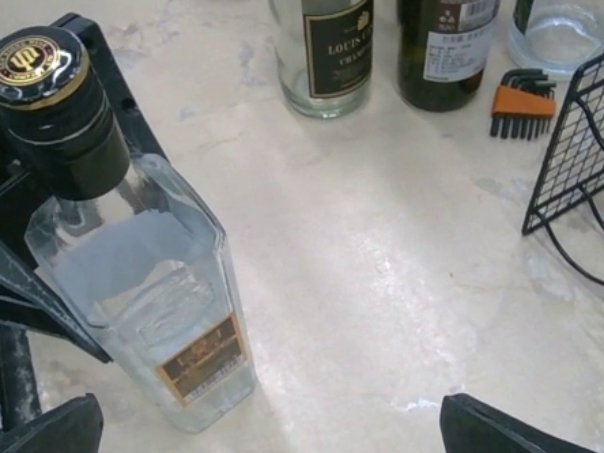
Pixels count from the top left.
1. If a photographer sorted just the gold-and-dark label @ (211, 358) and the white label @ (455, 51) into near and far layers, would the gold-and-dark label @ (211, 358) go in the foreground or the background?
the foreground
2. Suppose the white label @ (455, 51) and the gold-and-dark label @ (211, 358) swapped spots. In the image, which side of the white label @ (455, 51) would the gold-and-dark label @ (211, 358) then be on: left or right?
right
3. In a Cartesian frame with y pointing up over the image, would subtracting the y of the white label @ (455, 51) from the y of the bottle @ (127, 242) give a negative or positive number?
negative
4. If this photo were mirrored by mistake, on which side of the gold-and-dark label @ (211, 358) would the white label @ (455, 51) appear, left or right?
left
5. Would panning the wrist camera slightly right bring the bottle @ (127, 242) nearer the image centre?
no
6. A laser rangefinder at the camera fires one pulse that strikes both the gold-and-dark label @ (211, 358) and the white label @ (455, 51). Does the reflection off the gold-and-dark label @ (211, 358) come back earlier?
yes
